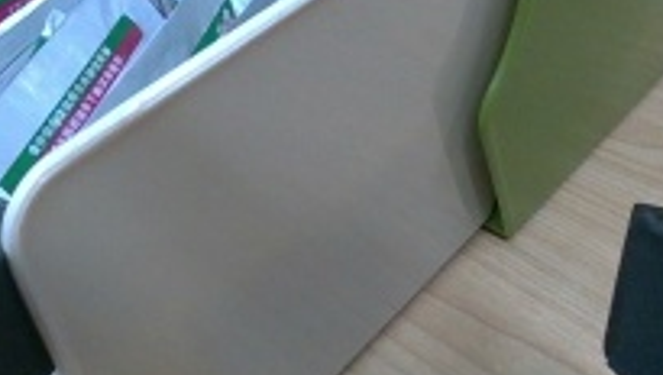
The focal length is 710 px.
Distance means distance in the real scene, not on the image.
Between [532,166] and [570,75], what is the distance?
25mm

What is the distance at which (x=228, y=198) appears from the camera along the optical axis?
0.307 ft

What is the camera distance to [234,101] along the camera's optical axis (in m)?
0.086

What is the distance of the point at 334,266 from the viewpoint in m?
0.143

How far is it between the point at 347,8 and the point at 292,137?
1.9 centimetres

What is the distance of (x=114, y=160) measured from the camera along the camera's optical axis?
0.076 meters

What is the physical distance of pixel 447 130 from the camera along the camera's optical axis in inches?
6.17

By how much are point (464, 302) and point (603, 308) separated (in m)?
0.036

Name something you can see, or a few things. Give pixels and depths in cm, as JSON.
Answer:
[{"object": "white drawer", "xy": [273, 224], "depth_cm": 10.7}, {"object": "green box", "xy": [609, 1], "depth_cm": 17.8}]

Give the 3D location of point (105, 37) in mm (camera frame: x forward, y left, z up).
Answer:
(170, 56, 37)

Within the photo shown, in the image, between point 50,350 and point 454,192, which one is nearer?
point 50,350

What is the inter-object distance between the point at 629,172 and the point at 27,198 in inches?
7.97

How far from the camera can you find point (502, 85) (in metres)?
0.149

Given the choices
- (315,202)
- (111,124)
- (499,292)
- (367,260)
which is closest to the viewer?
(111,124)

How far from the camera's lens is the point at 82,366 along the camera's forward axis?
88 mm

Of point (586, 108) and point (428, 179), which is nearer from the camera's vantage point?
point (428, 179)

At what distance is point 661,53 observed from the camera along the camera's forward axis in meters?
0.243

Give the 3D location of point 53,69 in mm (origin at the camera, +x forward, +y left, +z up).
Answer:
(163, 67, 28)
